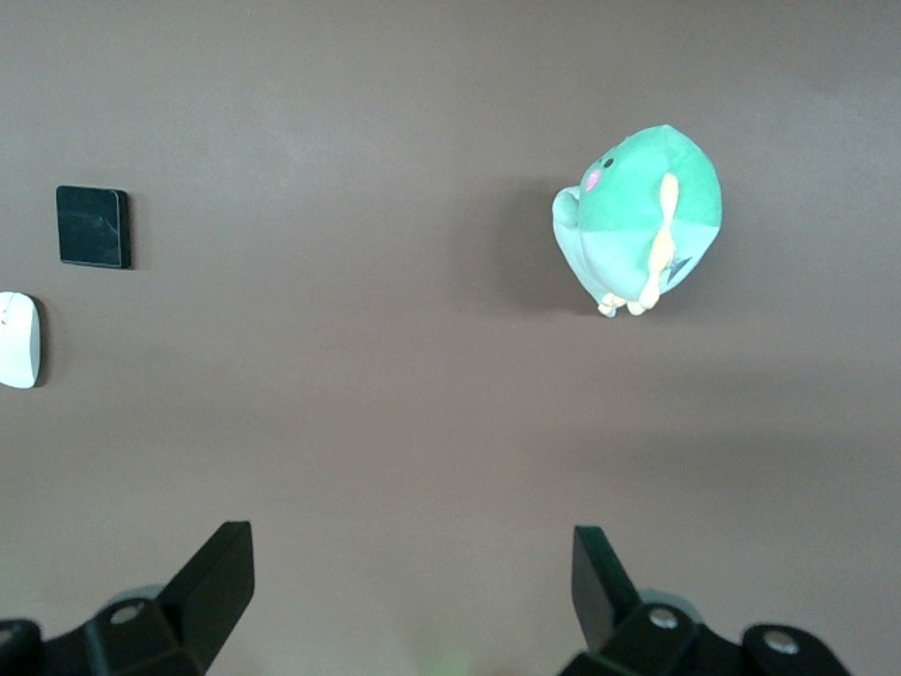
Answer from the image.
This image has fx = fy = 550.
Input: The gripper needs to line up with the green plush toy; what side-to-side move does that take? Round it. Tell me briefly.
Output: Estimate: 14 centimeters right.
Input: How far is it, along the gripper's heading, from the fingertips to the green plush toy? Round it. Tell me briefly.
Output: Looks like 23 centimeters.
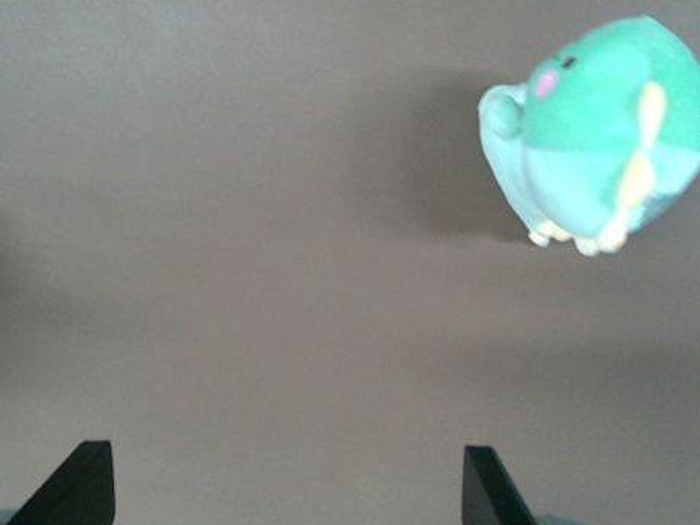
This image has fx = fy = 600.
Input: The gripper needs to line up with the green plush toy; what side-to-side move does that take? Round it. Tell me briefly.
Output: Estimate: 16 centimeters right.
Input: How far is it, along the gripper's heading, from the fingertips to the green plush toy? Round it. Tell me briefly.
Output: Looks like 17 centimeters.
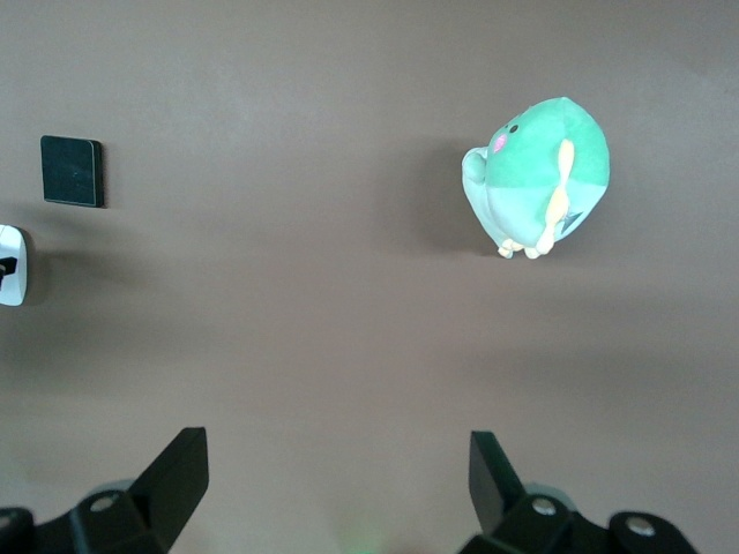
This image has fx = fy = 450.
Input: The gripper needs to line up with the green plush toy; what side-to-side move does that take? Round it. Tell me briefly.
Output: Estimate: 15 centimeters right.
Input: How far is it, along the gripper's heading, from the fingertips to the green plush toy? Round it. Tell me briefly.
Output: Looks like 22 centimeters.
